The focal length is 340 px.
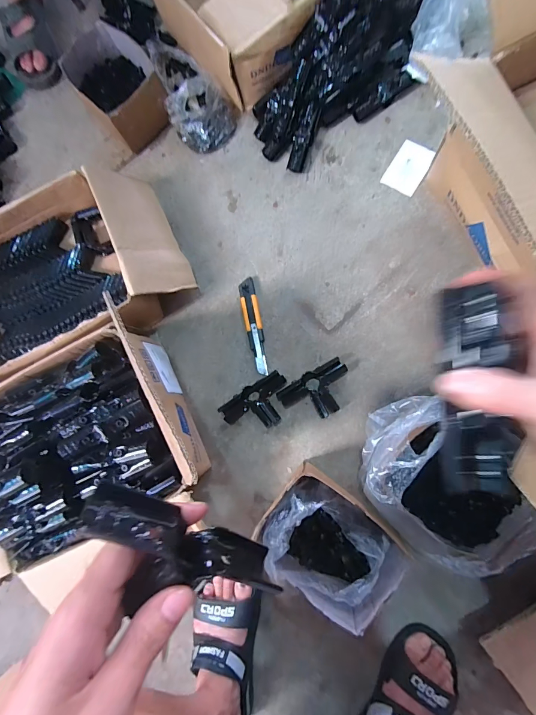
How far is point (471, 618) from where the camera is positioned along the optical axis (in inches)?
22.04

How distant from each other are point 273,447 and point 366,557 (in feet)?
0.762

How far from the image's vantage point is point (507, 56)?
395mm

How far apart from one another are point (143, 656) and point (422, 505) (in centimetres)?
49.6

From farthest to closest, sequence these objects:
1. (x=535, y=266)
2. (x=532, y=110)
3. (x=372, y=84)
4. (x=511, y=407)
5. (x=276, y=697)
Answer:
(x=372, y=84) → (x=276, y=697) → (x=532, y=110) → (x=535, y=266) → (x=511, y=407)

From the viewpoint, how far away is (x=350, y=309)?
64.3 cm

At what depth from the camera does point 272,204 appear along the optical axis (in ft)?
2.261

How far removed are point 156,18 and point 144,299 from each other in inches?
26.13

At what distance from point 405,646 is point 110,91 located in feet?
3.905

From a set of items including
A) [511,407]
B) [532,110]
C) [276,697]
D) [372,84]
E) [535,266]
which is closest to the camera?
[511,407]

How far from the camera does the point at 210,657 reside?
1.750ft

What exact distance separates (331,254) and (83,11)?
2.793 ft

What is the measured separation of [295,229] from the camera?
67.7 cm

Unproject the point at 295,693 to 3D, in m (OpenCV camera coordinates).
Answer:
(0.048, 0.574, 0.586)

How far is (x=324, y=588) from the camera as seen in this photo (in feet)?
1.704

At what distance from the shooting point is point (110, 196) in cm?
59.6

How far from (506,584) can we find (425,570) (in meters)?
0.119

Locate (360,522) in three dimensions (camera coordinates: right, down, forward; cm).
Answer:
(14.7, 26.4, 54.9)

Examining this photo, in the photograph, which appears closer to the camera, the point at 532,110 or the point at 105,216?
the point at 532,110

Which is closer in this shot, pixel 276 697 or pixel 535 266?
pixel 535 266

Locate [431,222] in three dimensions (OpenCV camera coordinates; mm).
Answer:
(305, -251, 640)

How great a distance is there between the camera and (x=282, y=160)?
69.2 centimetres

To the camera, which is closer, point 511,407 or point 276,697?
point 511,407
